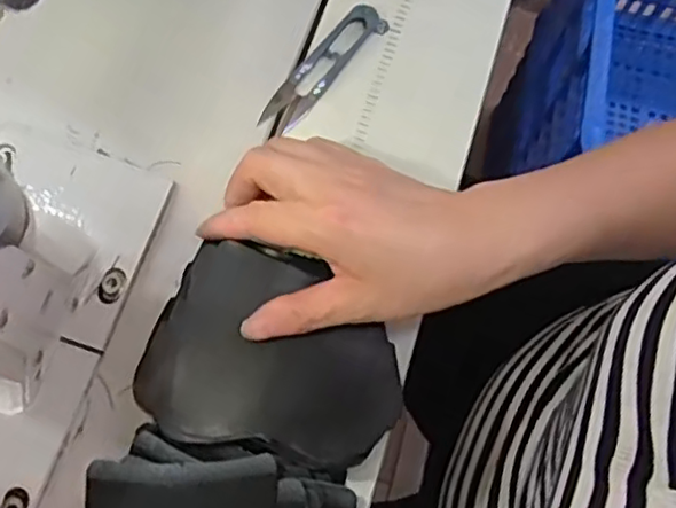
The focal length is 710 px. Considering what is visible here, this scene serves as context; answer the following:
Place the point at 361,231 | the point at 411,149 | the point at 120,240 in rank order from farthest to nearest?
the point at 411,149
the point at 120,240
the point at 361,231

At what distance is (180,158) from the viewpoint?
0.41 metres

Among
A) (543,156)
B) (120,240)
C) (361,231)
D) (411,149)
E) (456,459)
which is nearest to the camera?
(361,231)

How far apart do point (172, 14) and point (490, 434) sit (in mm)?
325

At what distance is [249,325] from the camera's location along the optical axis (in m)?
0.35

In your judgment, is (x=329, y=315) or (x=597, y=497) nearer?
(x=597, y=497)

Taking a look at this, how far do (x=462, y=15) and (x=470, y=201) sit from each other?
0.544ft

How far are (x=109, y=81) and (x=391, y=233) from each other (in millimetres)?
197

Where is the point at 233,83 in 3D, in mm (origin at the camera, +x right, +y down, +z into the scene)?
(-66, -107, 426)

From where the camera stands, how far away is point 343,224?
33.2 centimetres

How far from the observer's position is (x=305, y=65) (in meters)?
0.43

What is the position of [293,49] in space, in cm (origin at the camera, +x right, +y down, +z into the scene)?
(-2.9, -13.3, 44.4)

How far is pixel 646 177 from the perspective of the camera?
1.220ft

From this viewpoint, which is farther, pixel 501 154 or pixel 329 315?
pixel 501 154

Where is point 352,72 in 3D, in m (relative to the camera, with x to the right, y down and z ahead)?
(0.008, -0.113, 0.427)

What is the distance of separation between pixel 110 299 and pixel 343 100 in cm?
17.5

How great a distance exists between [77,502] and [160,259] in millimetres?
125

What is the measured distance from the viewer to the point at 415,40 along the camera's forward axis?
0.45 metres

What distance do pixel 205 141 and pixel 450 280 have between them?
0.17 meters

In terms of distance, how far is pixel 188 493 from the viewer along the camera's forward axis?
34.5 cm

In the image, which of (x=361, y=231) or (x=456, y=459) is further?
(x=456, y=459)

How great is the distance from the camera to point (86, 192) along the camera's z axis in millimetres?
386

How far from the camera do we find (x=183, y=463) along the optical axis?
1.147ft
